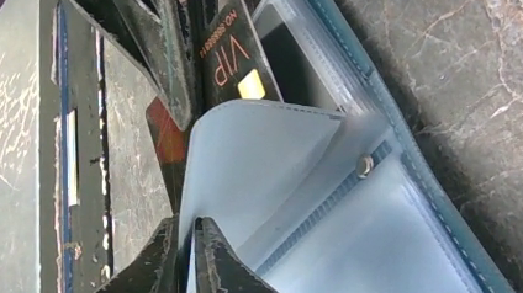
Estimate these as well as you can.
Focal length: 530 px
[request] left or right of the gripper, the black VIP card at pixel (236,70)? Tell me briefly.
[reply] Should be right.
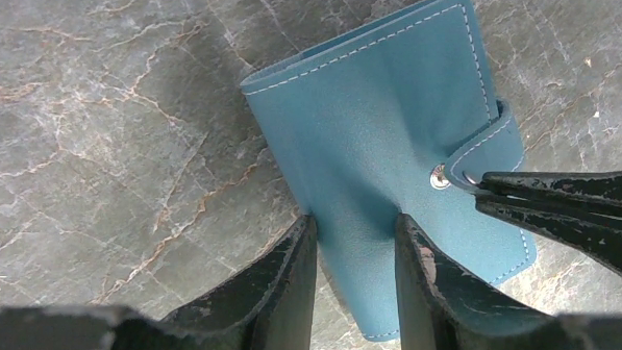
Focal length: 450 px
[request] left or right of the gripper, the wallet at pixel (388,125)? Tell me briefly.
[reply] Should be right.
